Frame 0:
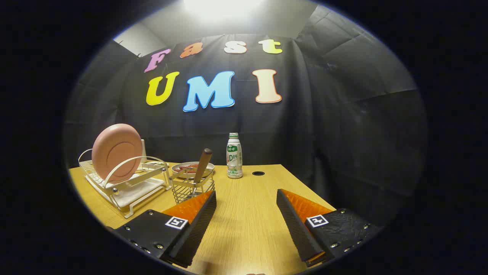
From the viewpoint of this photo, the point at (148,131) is 27.1 inches away.
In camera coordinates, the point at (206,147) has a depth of 27.8 inches.
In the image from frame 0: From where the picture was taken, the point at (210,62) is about 27.4 inches away.
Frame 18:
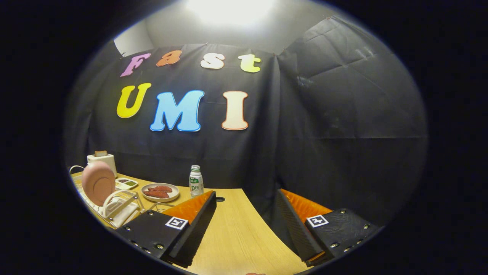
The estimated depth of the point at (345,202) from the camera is 14.0 inches.
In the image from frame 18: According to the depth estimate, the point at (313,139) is 22.8 inches from the camera.
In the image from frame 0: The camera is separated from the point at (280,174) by 20.4 inches.
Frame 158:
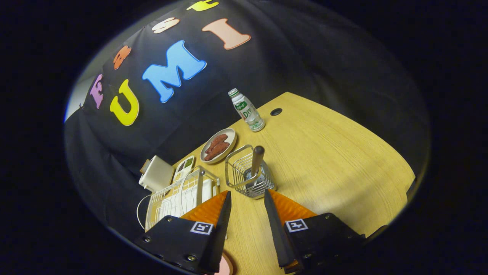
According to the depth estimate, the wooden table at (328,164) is 8.8 inches from the camera.
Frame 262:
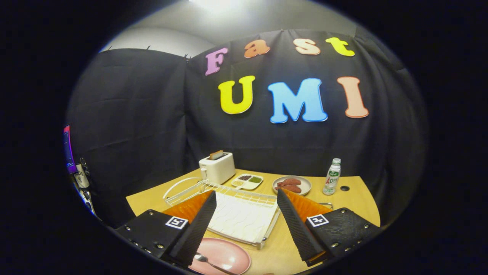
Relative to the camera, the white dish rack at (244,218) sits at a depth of 14.5 inches.
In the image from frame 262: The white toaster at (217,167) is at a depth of 25.5 inches.
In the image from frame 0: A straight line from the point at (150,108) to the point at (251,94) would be 29.6 inches long.
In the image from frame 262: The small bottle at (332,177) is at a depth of 17.1 inches.
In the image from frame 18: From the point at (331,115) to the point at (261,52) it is 35.5 inches.
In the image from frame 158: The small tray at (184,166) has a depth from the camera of 23.5 inches.
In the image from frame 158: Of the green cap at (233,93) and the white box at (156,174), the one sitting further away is the white box.
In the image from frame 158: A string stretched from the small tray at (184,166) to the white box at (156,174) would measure 6.8 inches.
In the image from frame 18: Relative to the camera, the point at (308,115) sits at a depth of 24.2 inches.
